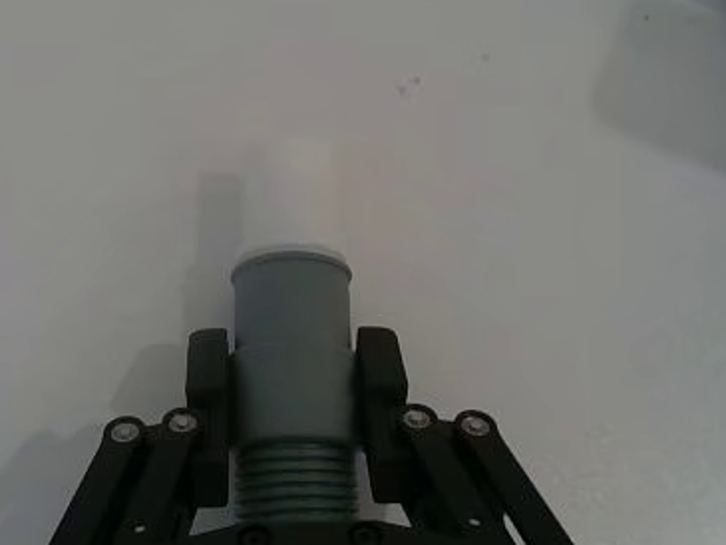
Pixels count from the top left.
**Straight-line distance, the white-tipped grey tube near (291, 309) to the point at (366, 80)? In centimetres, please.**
9.8

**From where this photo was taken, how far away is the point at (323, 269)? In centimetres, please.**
17.2

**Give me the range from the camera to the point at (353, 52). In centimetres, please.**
23.9

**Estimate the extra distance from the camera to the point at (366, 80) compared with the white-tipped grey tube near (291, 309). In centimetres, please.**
7.1

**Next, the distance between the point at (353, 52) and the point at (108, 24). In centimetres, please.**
7.3

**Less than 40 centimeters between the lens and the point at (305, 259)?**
yes

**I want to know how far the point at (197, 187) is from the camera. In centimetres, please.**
20.7

